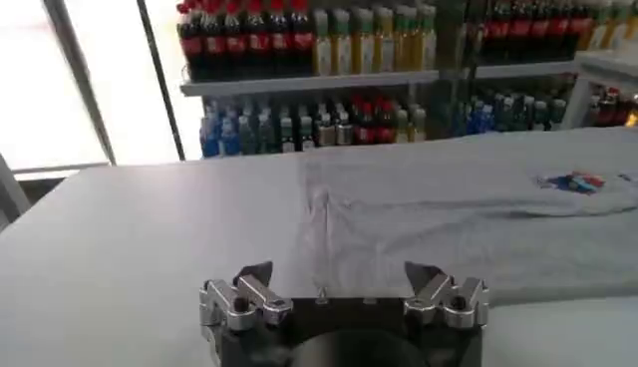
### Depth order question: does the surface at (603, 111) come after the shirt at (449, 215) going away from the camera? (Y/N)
Y

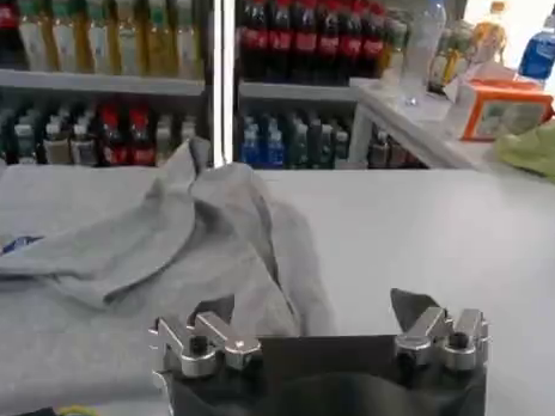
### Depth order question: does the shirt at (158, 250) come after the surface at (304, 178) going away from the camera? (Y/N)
N

